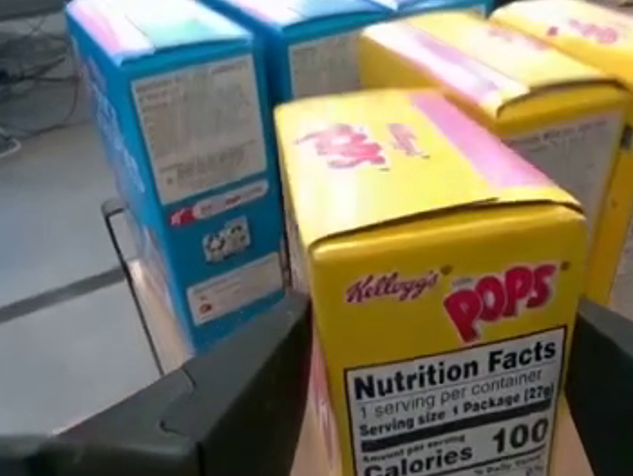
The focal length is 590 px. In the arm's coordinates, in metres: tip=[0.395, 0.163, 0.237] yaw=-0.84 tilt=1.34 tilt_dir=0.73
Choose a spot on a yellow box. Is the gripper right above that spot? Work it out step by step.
Yellow box: at (431, 308)
Spot straight below the gripper: (443, 324)
Error right in the image ~ -0.004 m
Error up in the image ~ -0.015 m (measured parallel to the ground, though from here the point appears above the landing spot)
Image right, in the arm's axes = (cos(yaw), sin(yaw)) = (cos(-0.84), sin(-0.84)) = (0.667, -0.745)
Image up, in the arm's axes = (-sin(yaw), cos(yaw)) = (0.745, 0.667)
Move = error right * image right + error up * image up = -0.004 * (0.667, -0.745) + (-0.015) * (0.745, 0.667) = (-0.014, -0.007) m
New position = tip + move = (0.395, 0.163) + (-0.014, -0.007) = (0.381, 0.156) m
Distance to move = sqrt((-0.014)**2 + (-0.007)**2) = 0.016 m
Lined up (within 0.02 m)? 0.016 < 0.02, so yes
